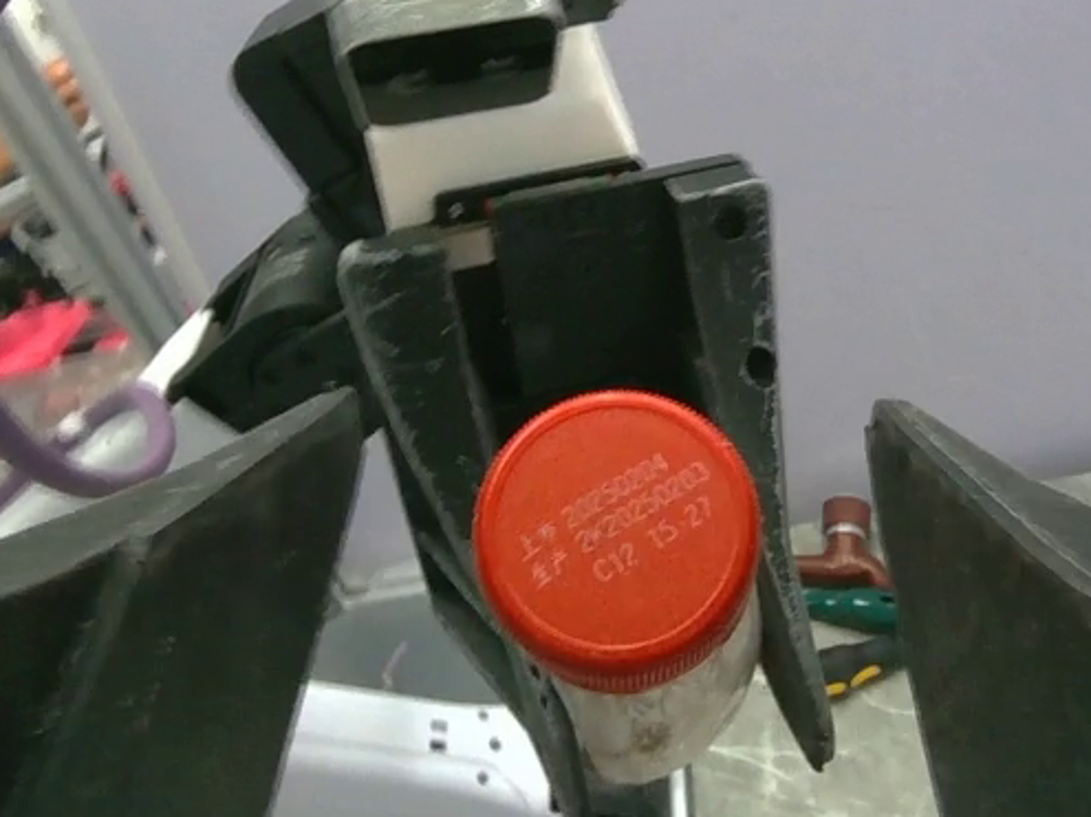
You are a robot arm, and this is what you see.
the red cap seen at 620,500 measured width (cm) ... 4
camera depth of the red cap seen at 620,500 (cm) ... 13
